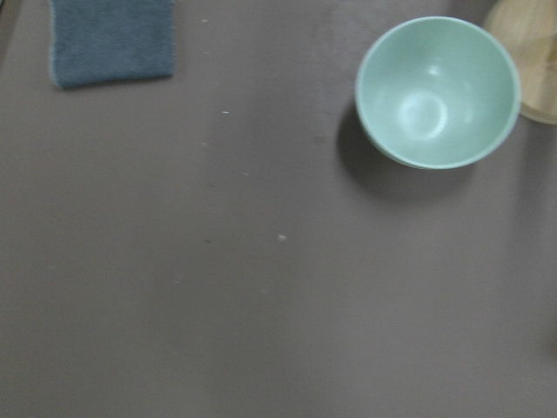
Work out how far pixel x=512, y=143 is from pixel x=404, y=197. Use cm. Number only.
11.6
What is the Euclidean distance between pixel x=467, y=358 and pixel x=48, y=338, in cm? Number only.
39.2
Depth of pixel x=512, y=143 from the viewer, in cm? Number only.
38.4
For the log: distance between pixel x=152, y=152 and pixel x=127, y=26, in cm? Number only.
13.4
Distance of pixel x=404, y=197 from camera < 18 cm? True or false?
false
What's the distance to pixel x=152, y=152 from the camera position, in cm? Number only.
40.1
